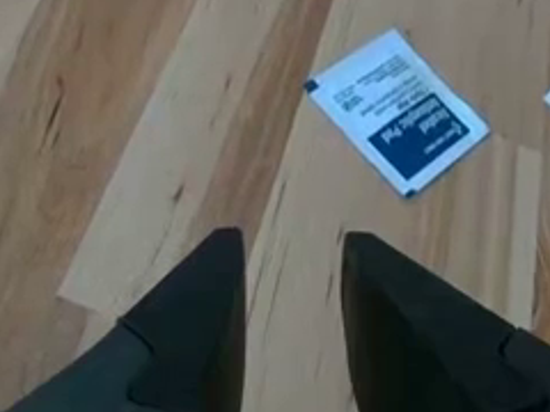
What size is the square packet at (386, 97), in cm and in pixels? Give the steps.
Real size ≈ 5.0 cm
Opposite edges: (348, 55), (448, 165)
Size in the image = √((448 - 348)² + (165 - 55)²) = 149 px
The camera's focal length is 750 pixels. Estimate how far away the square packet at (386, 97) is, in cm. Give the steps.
Distance = focal length · real size / size in the image = 750 · 5.0 / 149 = 25.2 cm
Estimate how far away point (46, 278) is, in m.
0.188
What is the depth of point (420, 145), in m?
0.246
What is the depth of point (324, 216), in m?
0.221
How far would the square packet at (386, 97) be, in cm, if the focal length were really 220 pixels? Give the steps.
Distance = focal length · real size / size in the image = 220 · 5.0 / 149 = 7.4 cm
